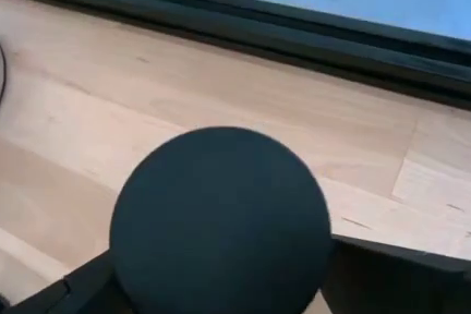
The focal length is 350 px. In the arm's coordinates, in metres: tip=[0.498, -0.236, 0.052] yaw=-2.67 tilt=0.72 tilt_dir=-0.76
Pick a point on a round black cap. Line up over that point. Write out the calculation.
Round black cap: pixel (218, 251)
Spot straight below the gripper: (234, 249)
Offset right in the picture ≈ 0.004 m
Offset up in the picture ≈ -0.005 m
Picture right, in the arm's axes = (cos(yaw), sin(yaw)) = (cos(-2.67), sin(-2.67)) = (-0.891, -0.454)
Picture up, in the arm's axes = (-sin(yaw), cos(yaw)) = (0.454, -0.891)
Move = offset right × picture right + offset up × picture up = 0.004 × (-0.891, -0.454) + (-0.005) × (0.454, -0.891) = (-0.006, 0.003) m
Goal = tip + move = (0.498, -0.236) + (-0.006, 0.003) = (0.492, -0.233) m
Length of the move = √((-0.006)² + 0.003²) = 0.007 m
Lined up before the move (within 0.02 m)? 0.007 < 0.02, so yes
